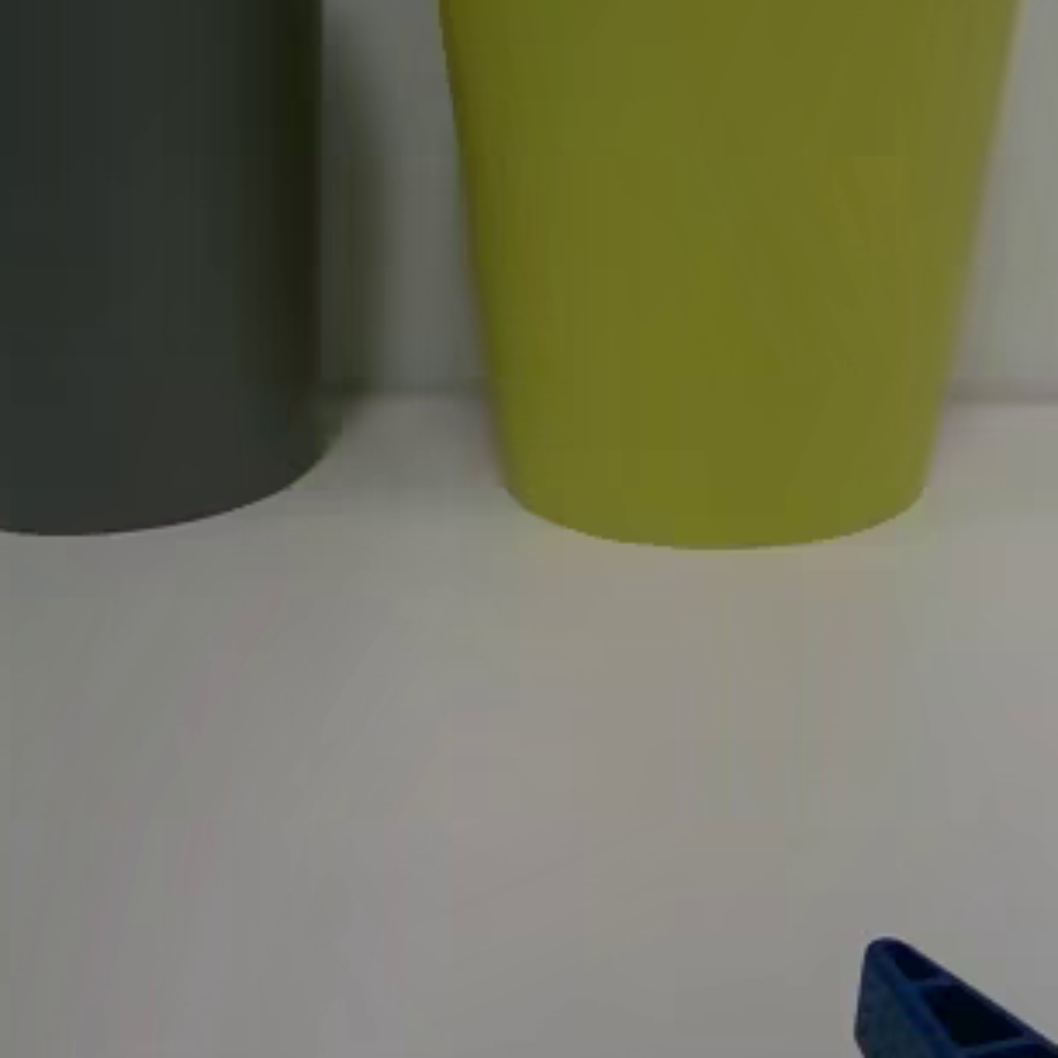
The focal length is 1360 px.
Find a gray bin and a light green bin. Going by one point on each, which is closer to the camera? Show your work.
Gray bin: pixel (74, 184), depth ≈ 44.5 cm
Light green bin: pixel (727, 150), depth ≈ 39.3 cm
Depths: 39.3 < 44.5
Closer to the camera: light green bin
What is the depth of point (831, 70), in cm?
38.1
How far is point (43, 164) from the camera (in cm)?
44.1
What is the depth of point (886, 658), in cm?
37.8
